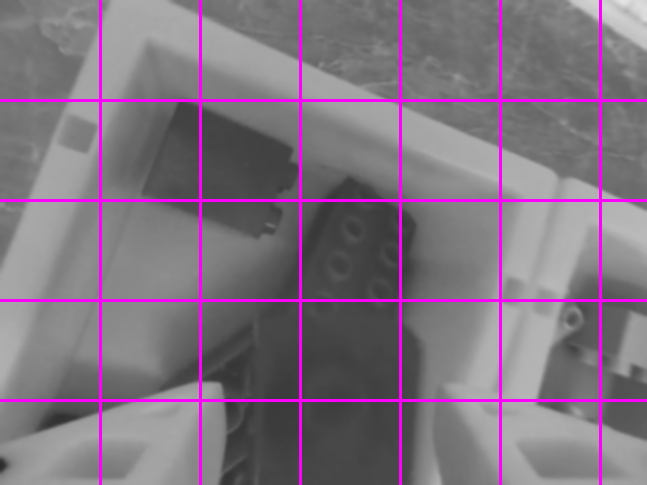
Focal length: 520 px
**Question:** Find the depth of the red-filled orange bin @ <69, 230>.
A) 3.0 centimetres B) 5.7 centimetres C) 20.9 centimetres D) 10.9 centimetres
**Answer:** D

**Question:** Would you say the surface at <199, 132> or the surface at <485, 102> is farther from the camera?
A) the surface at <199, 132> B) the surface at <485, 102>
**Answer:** B

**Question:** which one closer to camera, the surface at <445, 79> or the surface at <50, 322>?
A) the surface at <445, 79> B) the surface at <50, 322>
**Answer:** B

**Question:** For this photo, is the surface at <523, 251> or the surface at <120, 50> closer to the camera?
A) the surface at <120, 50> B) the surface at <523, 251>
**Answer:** A

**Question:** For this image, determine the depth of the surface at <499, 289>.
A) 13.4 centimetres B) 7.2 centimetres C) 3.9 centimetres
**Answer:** A

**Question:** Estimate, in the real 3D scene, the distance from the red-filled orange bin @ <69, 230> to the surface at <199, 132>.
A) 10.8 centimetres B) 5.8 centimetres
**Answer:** B

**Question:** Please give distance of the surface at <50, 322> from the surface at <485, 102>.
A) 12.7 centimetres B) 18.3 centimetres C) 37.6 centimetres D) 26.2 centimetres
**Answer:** B

